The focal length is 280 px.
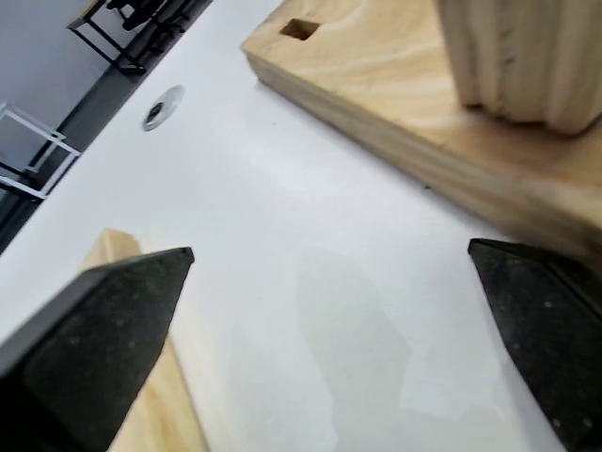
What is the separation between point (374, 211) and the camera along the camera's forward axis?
4.81 inches

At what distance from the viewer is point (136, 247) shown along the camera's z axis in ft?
0.627

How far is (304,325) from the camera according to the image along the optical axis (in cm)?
11.6

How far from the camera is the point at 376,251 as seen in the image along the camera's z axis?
0.115m

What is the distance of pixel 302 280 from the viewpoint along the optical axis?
0.125m

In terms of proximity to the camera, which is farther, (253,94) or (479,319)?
(253,94)

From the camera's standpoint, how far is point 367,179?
13.1cm

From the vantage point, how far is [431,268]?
0.103 meters

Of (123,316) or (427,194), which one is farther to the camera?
(427,194)

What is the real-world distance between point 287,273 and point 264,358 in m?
0.037

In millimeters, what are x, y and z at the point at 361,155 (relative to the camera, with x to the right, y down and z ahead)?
(24, -41, 139)

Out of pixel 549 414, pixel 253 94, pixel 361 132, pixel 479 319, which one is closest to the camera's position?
pixel 549 414

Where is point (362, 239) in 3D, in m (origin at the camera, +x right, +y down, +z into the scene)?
(0.021, -0.001, 0.120)

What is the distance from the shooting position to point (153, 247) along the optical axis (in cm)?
18.9

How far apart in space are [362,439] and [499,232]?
8.2cm

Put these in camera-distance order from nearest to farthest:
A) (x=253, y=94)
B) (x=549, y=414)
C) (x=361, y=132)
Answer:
1. (x=549, y=414)
2. (x=361, y=132)
3. (x=253, y=94)

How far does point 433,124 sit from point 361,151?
48 millimetres

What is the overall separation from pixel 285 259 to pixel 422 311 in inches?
2.51

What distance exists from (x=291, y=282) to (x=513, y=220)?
85 mm

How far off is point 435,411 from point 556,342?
41 millimetres

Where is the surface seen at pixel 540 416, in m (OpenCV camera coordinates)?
(0.061, 0.047, 0.075)

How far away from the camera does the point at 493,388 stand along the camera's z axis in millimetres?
82

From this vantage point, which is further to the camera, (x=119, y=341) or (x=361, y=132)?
(x=361, y=132)
